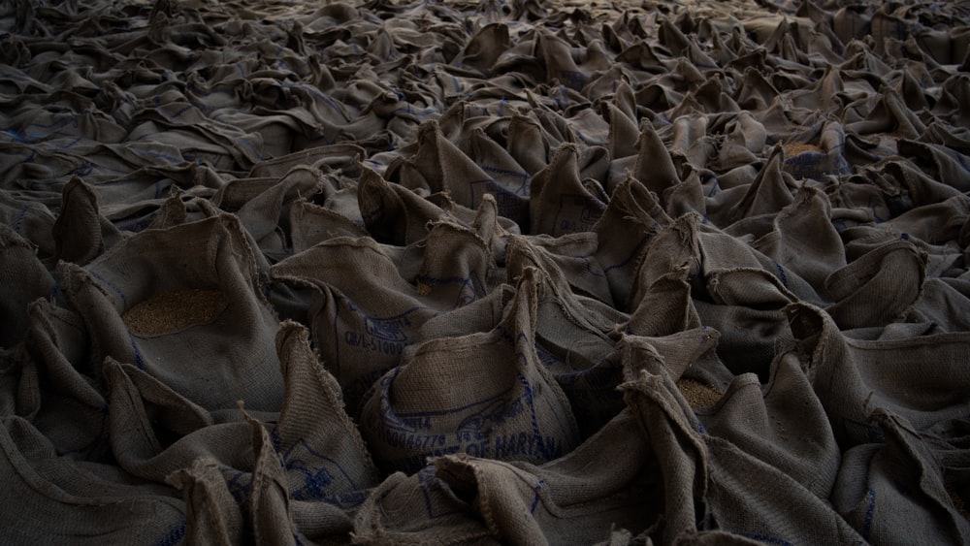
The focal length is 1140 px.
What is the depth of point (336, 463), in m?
2.455
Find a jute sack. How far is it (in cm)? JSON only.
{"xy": [384, 297], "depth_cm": 292.7}
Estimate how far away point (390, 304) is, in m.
2.921
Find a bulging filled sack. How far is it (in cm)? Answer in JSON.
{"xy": [471, 397], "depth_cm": 256.0}
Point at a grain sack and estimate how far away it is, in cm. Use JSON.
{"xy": [170, 337], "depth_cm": 283.7}
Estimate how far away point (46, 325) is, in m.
2.642
